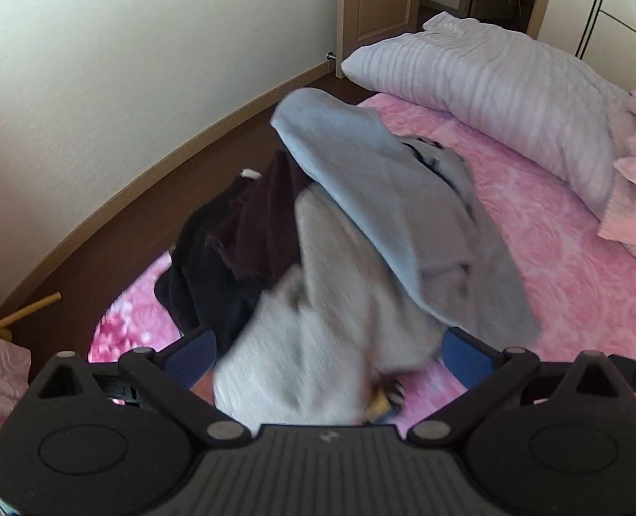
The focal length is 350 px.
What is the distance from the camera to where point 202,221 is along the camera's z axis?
0.430 m

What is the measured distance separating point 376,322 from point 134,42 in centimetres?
114.0

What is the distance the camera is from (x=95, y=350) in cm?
42.4

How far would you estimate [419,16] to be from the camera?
7.156 feet

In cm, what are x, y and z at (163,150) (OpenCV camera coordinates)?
(-61.0, -41.7, 125.9)

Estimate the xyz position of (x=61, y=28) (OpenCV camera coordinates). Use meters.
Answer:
(-0.744, -0.643, 0.644)

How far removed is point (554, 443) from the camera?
48 millimetres

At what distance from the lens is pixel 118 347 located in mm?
422

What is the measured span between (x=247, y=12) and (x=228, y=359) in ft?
4.323

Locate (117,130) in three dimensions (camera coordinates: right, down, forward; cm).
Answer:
(-70.6, -43.7, 103.6)

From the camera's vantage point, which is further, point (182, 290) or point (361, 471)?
point (182, 290)

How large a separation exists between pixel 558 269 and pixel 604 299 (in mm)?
120

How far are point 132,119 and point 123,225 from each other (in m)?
0.407

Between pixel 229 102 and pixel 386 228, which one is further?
pixel 229 102

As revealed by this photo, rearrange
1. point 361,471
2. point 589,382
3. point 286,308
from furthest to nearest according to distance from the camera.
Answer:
point 286,308
point 589,382
point 361,471

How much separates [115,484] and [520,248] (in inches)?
25.36

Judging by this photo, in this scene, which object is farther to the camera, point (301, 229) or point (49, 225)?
point (49, 225)

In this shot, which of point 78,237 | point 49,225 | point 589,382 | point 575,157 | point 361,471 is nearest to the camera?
point 361,471

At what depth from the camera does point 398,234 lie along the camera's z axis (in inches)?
12.49

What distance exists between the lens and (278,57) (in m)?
1.369

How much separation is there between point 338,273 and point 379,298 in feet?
0.139

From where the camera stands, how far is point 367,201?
32.6 cm

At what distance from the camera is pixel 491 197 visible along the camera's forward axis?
612 millimetres
